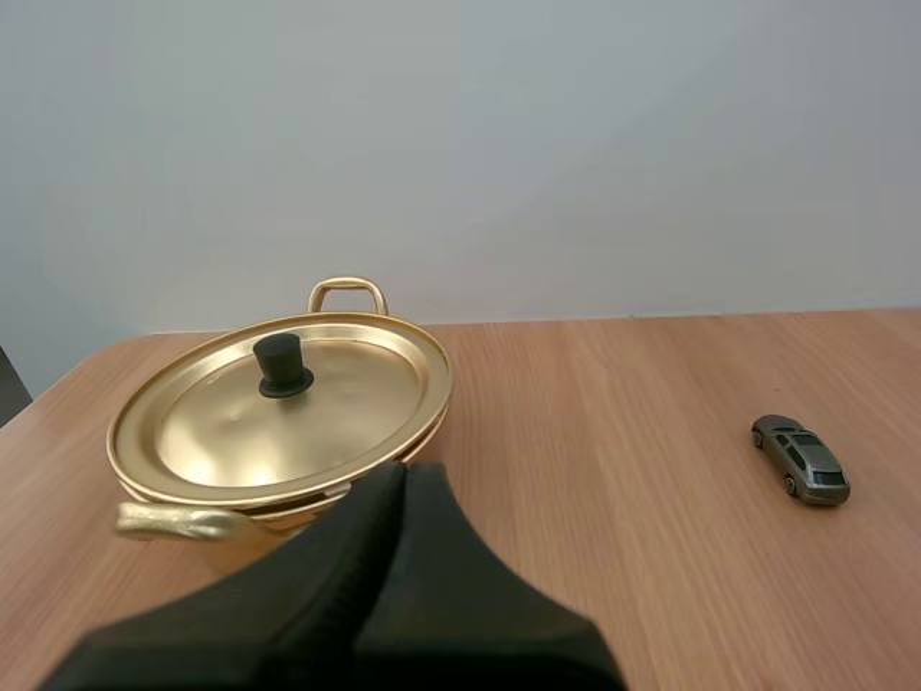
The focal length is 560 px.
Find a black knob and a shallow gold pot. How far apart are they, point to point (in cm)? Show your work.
Black knob: pixel (284, 367), depth ≈ 27.2 cm
Shallow gold pot: pixel (284, 421), depth ≈ 26.0 cm
Gap in the image plane ≈ 2.5 cm
Depth gap = 27.2 − 26.0 = 1.2 cm
Straight-line distance = √(gap in the image plane² + depth gap²) = √(2.5² + 1.2²) = 2.8 cm
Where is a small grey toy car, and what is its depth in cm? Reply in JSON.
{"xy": [802, 458], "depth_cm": 29.9}
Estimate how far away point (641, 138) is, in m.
0.422
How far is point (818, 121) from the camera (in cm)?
41.3
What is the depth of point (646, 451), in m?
0.343
